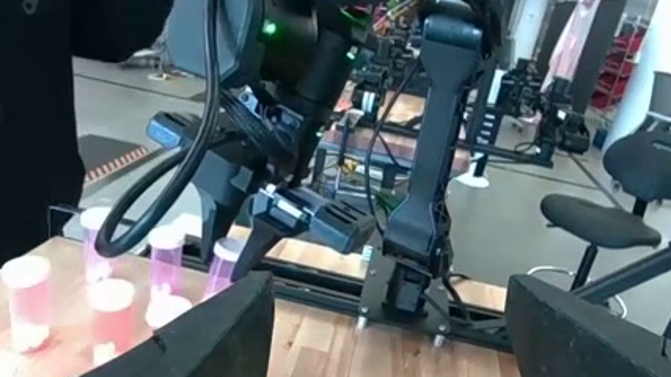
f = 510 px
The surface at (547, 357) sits 86 mm from the camera.
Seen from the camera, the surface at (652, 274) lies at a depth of 608 mm.
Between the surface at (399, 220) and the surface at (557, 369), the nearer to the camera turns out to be the surface at (557, 369).
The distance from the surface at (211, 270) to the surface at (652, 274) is 532 mm.
